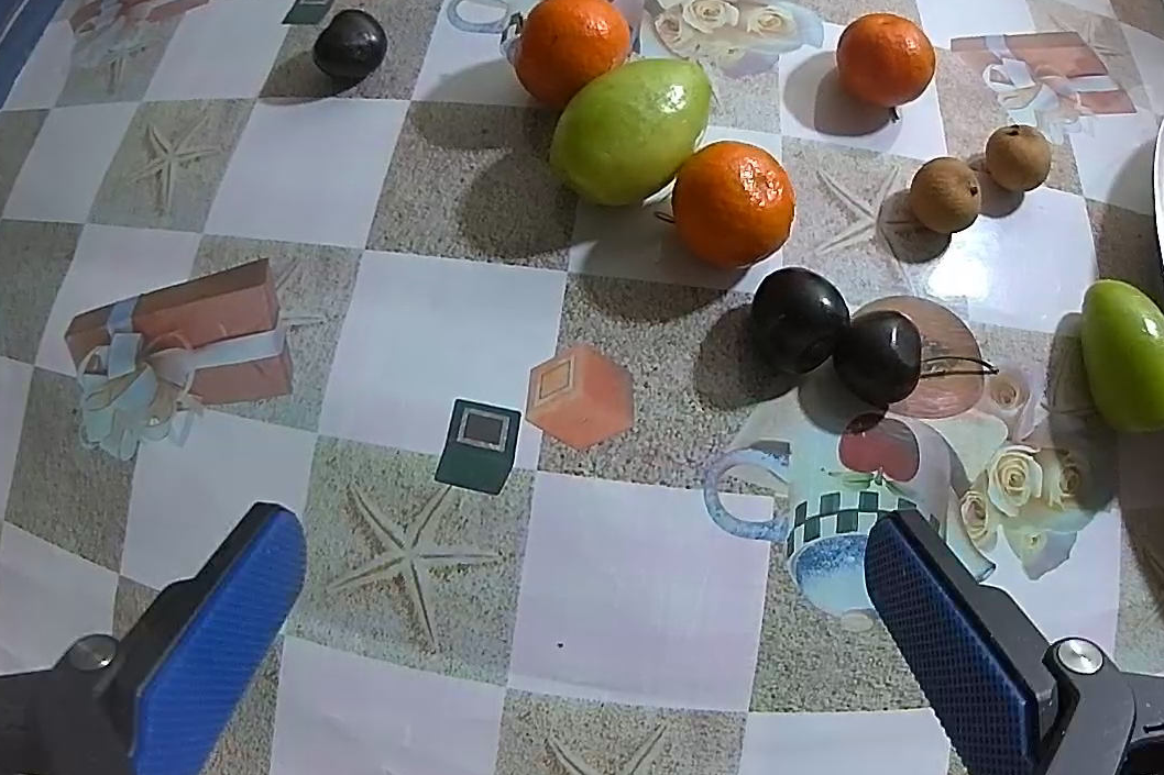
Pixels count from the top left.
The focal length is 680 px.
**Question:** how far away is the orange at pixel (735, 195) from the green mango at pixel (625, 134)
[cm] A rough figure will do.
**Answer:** Somewhere around 4 cm.

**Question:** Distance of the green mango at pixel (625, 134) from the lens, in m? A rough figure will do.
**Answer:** Estimated at 0.18 m.

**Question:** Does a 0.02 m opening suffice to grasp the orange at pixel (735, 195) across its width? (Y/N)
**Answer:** N

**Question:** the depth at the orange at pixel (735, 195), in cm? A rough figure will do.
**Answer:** About 18 cm from the camera.

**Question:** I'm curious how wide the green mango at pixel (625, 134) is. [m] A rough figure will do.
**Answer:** Maybe 0.04 m.

